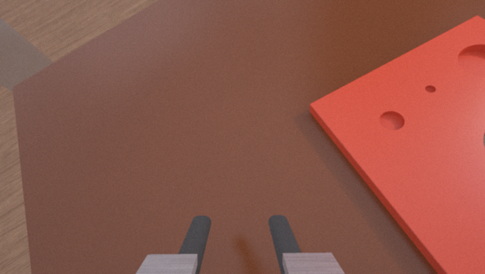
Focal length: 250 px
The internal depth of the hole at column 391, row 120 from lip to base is 0.6 cm.
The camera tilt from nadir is 31°.
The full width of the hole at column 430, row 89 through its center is 0.8 cm.
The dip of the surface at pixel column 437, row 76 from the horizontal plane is 0°.
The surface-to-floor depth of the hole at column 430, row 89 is 0.4 cm.
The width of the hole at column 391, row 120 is 1.9 cm.
